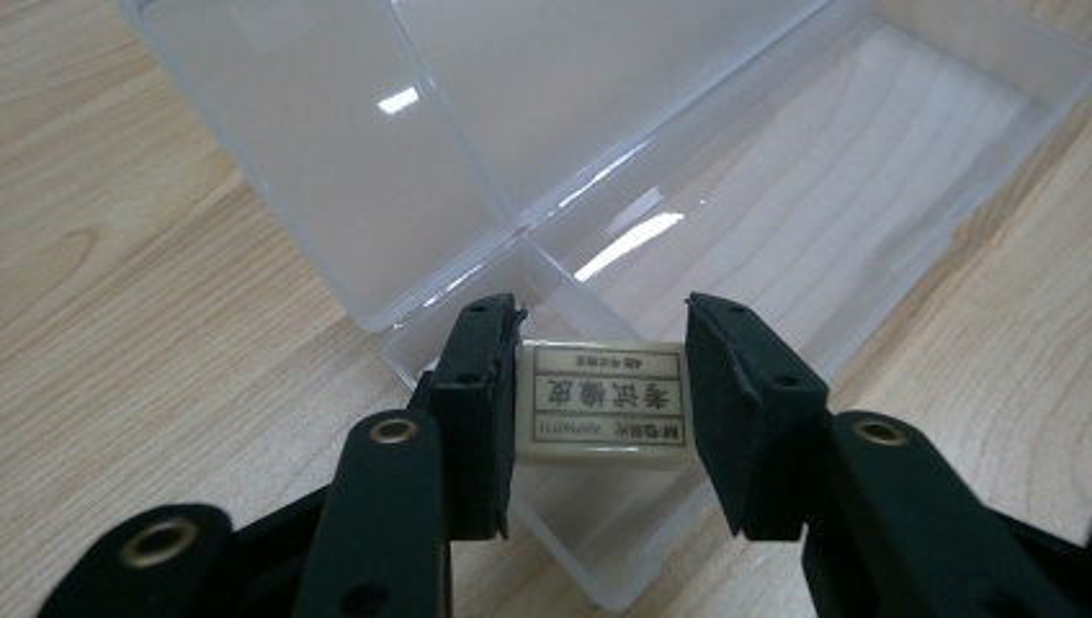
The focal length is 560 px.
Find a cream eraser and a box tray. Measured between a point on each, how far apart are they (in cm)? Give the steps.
Cream eraser: at (601, 415), depth ≈ 9.8 cm
Box tray: at (822, 194), depth ≈ 16.4 cm
Offset in the image plane ≈ 8.9 cm
Depth offset = 16.4 − 9.8 = 6.6 cm
Straight-line distance = √(offset in the image plane² + depth offset²) = √(8.9² + 6.6²) = 11.1 cm
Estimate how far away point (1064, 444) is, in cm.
13.0
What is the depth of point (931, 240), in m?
0.16
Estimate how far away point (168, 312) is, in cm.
14.5
